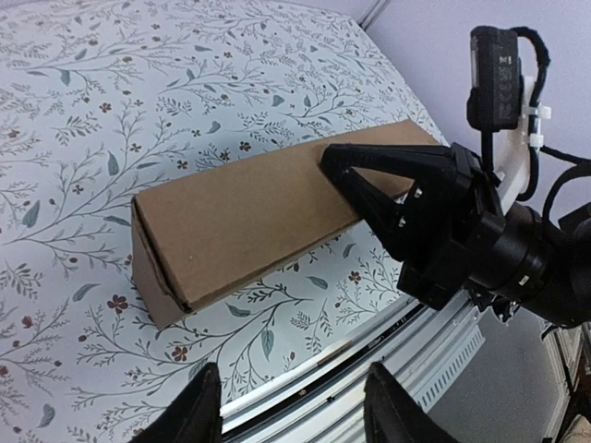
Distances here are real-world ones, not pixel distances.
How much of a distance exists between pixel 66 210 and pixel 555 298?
423 mm

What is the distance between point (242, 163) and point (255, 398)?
0.24 metres

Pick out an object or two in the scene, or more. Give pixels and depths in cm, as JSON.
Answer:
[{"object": "paper box", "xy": [232, 222], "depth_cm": 15.4}]

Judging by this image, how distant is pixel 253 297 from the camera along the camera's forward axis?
13.11 inches

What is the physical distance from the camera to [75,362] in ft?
0.73

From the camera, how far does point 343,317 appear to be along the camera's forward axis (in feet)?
1.22

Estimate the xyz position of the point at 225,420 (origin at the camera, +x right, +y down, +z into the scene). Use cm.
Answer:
(-1.6, 5.0, 6.5)

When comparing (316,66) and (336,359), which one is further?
(316,66)

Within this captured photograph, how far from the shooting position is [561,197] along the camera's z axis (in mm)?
554

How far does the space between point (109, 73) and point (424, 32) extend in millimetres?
776

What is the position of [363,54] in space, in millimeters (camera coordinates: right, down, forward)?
(179, -409, 710)

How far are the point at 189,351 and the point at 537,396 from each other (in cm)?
75.9

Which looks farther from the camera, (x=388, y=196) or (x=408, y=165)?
(x=388, y=196)

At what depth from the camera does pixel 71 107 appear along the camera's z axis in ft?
1.05

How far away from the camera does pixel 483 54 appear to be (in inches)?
4.55

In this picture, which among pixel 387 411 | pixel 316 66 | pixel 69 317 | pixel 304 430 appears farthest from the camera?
pixel 316 66

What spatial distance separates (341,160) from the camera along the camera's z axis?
186mm

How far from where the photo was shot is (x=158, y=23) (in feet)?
1.48
